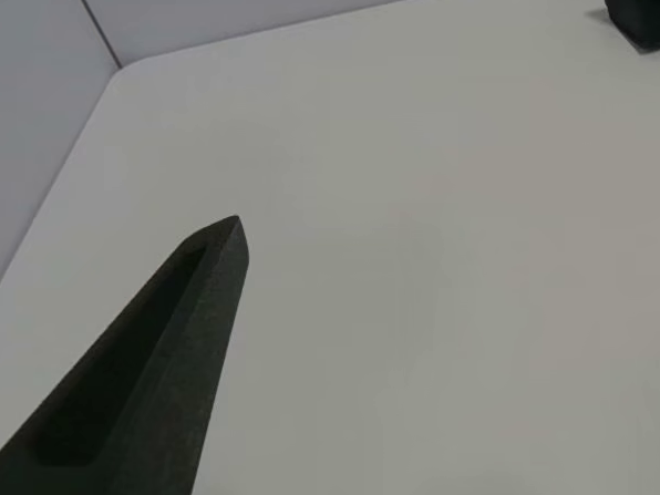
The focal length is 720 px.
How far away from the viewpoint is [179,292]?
10.6 cm

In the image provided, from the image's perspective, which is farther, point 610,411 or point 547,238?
point 547,238

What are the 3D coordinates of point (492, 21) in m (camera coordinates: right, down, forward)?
(0.126, -0.174, 0.538)

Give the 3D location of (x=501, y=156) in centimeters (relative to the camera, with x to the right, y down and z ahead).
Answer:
(10.0, -5.3, 40.5)

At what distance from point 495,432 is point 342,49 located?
1.257ft

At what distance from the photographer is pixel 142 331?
9.8 cm

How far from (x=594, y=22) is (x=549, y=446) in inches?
13.73

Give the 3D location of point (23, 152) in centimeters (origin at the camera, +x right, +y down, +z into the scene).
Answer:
(-20.1, -6.4, 52.0)

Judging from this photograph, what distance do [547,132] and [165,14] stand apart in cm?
37.8

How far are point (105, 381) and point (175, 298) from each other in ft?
0.058

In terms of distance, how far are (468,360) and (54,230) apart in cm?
30.4

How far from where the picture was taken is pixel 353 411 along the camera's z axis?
0.991 feet

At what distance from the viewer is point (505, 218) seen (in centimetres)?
36.3

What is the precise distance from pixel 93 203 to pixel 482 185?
0.862 feet

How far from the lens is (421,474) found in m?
0.269

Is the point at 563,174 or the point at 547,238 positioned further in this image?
the point at 563,174

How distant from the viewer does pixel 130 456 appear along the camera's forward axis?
80 millimetres

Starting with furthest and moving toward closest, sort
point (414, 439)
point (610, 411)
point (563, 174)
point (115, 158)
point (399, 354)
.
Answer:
point (115, 158) → point (563, 174) → point (399, 354) → point (414, 439) → point (610, 411)

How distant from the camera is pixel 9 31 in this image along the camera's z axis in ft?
1.733

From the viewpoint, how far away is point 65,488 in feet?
0.248

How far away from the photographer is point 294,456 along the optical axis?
295 millimetres

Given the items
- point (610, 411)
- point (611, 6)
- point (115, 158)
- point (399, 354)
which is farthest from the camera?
point (115, 158)

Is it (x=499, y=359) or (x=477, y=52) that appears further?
(x=477, y=52)
